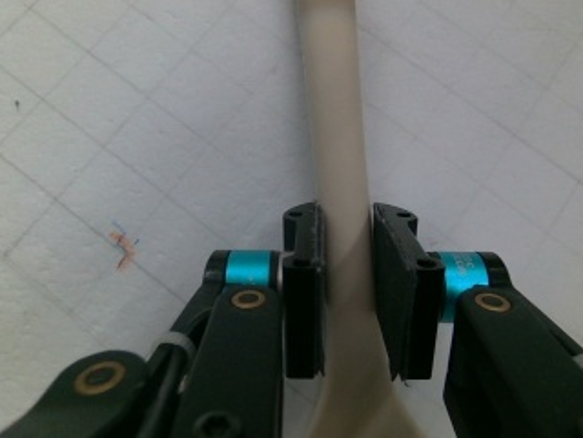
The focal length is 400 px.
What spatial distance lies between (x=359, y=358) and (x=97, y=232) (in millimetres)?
79

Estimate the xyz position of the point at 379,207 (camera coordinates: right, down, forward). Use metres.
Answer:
(0.021, -0.003, 0.095)

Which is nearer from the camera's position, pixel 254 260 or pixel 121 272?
pixel 254 260

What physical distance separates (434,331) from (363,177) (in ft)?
0.127

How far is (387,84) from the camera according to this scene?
12.2cm

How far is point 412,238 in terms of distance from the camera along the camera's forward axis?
8.1 cm

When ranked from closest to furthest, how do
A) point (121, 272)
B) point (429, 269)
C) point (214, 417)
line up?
point (214, 417) → point (429, 269) → point (121, 272)

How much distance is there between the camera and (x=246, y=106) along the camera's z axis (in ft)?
0.393

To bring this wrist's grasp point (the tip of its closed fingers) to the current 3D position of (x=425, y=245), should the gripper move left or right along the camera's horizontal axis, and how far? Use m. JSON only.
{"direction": "right", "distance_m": 0.024}

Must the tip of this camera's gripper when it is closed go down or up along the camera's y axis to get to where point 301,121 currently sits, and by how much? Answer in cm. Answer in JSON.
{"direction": "up", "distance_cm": 3.7}

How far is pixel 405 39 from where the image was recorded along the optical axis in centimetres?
12.4

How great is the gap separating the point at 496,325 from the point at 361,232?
0.124 feet

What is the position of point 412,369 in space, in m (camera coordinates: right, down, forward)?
(0.023, 0.029, 0.074)

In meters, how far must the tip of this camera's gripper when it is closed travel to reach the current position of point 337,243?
0.022

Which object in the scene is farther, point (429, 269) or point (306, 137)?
point (306, 137)

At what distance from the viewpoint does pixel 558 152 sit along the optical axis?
0.118 meters

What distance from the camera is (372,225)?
9.6cm

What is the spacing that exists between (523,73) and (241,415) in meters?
0.131

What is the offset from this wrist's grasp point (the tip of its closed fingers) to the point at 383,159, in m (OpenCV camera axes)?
(0.013, -0.025, 0.004)

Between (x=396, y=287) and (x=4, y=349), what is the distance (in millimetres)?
103

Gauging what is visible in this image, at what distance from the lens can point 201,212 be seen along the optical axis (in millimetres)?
114

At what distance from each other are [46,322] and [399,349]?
0.093m

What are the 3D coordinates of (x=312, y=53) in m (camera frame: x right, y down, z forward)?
(0.005, -0.041, 0.097)

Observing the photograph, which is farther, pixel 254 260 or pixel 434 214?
pixel 434 214

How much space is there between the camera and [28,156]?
0.382ft

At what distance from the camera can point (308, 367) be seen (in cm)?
7.5

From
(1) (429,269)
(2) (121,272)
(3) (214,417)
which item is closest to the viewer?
(3) (214,417)
